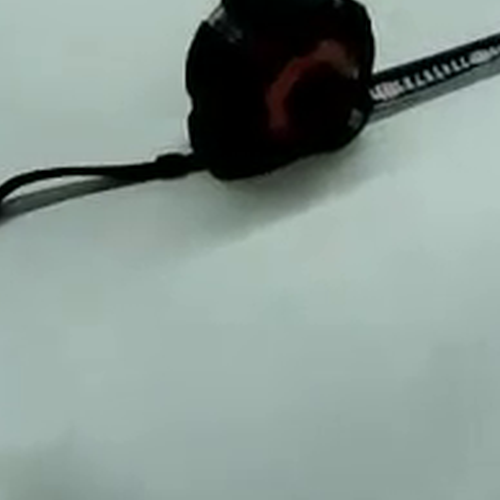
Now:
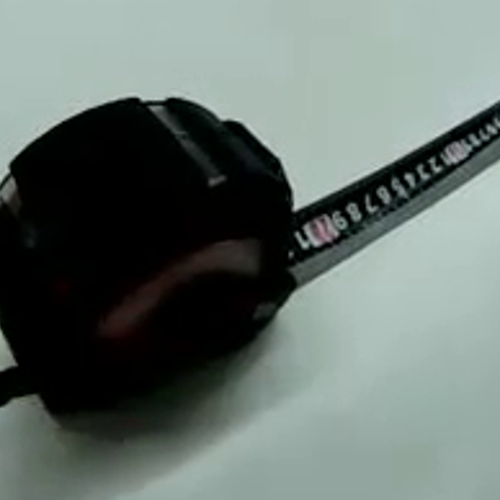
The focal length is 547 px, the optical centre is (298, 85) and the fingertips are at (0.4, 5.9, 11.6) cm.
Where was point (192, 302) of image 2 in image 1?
[317, 86]
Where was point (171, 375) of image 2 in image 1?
[293, 158]
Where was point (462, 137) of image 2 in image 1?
[484, 47]
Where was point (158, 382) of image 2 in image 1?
[285, 162]
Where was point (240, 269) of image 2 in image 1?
[345, 71]
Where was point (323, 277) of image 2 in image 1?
[388, 119]
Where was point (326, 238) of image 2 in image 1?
[389, 95]
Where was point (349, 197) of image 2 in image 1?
[404, 72]
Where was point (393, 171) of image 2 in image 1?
[433, 61]
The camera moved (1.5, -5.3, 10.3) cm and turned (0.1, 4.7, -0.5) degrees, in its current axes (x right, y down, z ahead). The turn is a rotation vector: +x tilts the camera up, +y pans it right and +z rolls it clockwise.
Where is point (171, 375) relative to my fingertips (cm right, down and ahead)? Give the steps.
Match in image 1: (293, 158)
Lens distortion: too large to triangulate
Estimated depth ≈ 14.7 cm
Right of the camera ≈ -3.9 cm
Down from the camera ≈ 8.8 cm
From the fingertips = (right, down, depth) - fingertips = (-3.9, 8.8, 14.7) - (0.4, 5.9, 11.6) = (-4.3, 2.9, 3.1) cm
Would the fingertips close on that exact spot? no
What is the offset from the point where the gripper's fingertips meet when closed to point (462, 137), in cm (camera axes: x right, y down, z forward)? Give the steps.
Match in image 1: (484, 47)
Lens distortion: small
Without the rotation = (484, 47) rotated by (-0.1, -4.7, 0.5) degrees = (435, 50)
Parallax in y = 50 - 137 = -87 px
Pixels from centre = 50 - 85 = -35 px
Depth = (focal length · move down - pixels from centre · move ahead) / parallax = (547 · (-5.3) - (-35) · 10.3) / (-87) = (-2899.1 - (-360.5)) / (-87) = -2538.6 / (-87) = 29.2 cm
Right of the camera ≈ 9.1 cm
Down from the camera ≈ 2.9 cm
From the fingertips = (right, down, depth) - fingertips = (9.1, 2.9, 29.2) - (0.4, 5.9, 11.6) = (8.7, -3.0, 17.6) cm
Would the fingertips close on that exact spot? no
